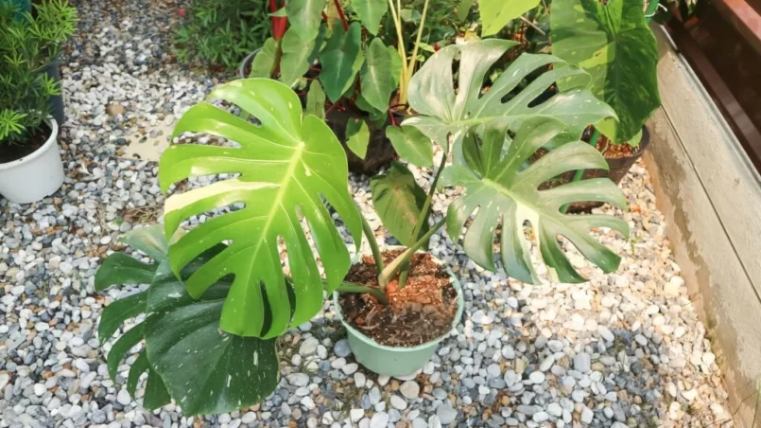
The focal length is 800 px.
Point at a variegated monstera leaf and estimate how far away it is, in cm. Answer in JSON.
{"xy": [268, 211], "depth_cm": 102.3}
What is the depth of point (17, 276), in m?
1.541
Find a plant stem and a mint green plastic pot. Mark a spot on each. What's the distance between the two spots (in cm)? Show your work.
Plant stem: pixel (423, 218), depth ≈ 126.8 cm
Mint green plastic pot: pixel (394, 354), depth ≈ 132.0 cm
Offset across the image ≈ 22.9 cm
Depth offset = 132.0 − 126.8 = 5.2 cm
Distance = √(offset across the image² + depth offset²) = √(22.9² + 5.2²) = 23.5 cm
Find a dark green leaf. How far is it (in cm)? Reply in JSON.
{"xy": [528, 203], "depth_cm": 105.2}
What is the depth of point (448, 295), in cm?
138.7
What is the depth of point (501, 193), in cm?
106.5
